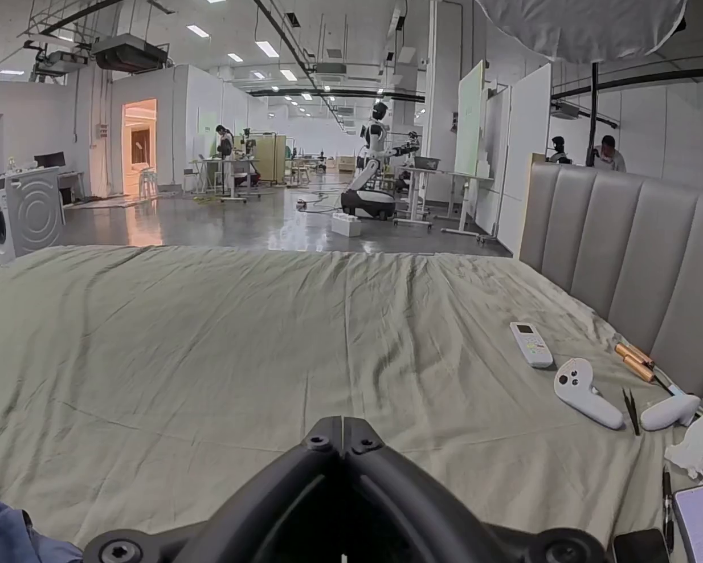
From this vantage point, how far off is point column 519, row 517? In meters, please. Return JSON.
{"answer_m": 0.237}
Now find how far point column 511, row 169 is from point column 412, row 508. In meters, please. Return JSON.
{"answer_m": 3.509}
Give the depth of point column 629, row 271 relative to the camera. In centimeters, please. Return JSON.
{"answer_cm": 53.4}
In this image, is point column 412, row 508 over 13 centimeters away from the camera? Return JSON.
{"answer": false}
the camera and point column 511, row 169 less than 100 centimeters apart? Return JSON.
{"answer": false}
